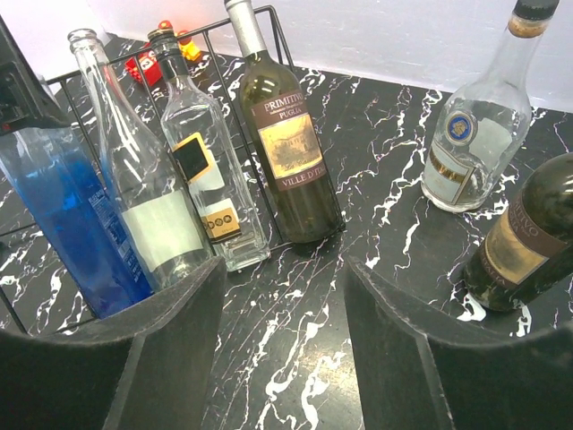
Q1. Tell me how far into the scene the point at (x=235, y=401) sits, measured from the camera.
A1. Close to 38.4 centimeters.

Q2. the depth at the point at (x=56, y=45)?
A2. Somewhere near 75.2 centimeters.

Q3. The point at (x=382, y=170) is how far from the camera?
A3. Roughly 51.9 centimeters from the viewpoint.

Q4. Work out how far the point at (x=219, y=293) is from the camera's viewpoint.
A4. It's about 13.7 centimeters away.

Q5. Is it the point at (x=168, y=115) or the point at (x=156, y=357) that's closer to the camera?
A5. The point at (x=156, y=357) sits closer.

